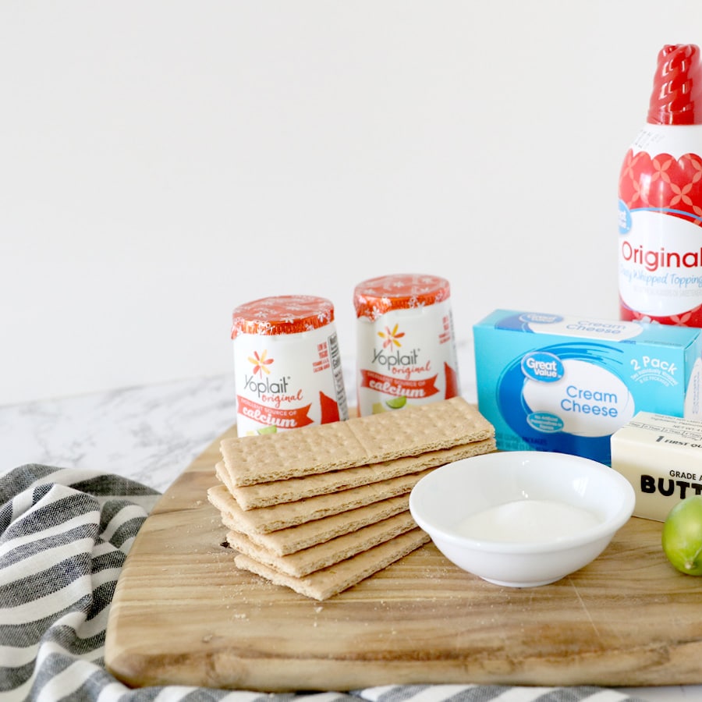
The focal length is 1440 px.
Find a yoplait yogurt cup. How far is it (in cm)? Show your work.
Position in the image: (404, 342)
Endpoints: (402, 406), (406, 273)
Size in pixels = √((406 − 402)² + (406 − 273)²) = 133 px
Physical size ≈ 7.3 cm
Depth = focal length × physical size / size in pixels = 1440 × 7.3 / 133 = 79.0 cm
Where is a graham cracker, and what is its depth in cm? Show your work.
Position in the image: (343, 477)
Endpoints: (231, 494), (495, 446)
Size in pixels = √((495 − 231)² + (494 − 446)²) = 268 px
Physical size ≈ 13.1 cm
Depth = focal length × physical size / size in pixels = 1440 × 13.1 / 268 = 70.4 cm
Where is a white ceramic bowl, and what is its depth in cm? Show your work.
Position in the image: (522, 513)
Endpoints: (413, 516), (632, 511)
Size in pixels = √((632 − 413)² + (516 − 511)²) = 219 px
Physical size ≈ 10.4 cm
Depth = focal length × physical size / size in pixels = 1440 × 10.4 / 219 = 68.4 cm
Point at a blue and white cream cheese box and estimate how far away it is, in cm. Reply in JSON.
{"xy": [580, 377], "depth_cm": 75.1}
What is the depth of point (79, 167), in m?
0.97
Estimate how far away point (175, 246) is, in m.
1.01
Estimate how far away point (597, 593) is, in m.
0.66
